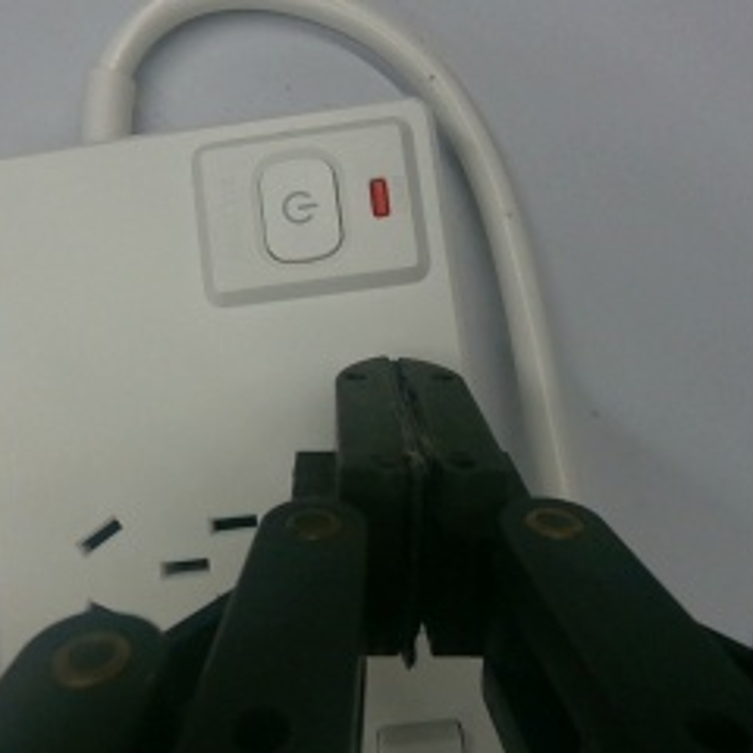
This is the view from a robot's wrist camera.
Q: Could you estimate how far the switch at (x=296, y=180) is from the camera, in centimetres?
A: About 11.5 centimetres from the camera.
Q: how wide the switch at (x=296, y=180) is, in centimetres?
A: roughly 1.3 centimetres
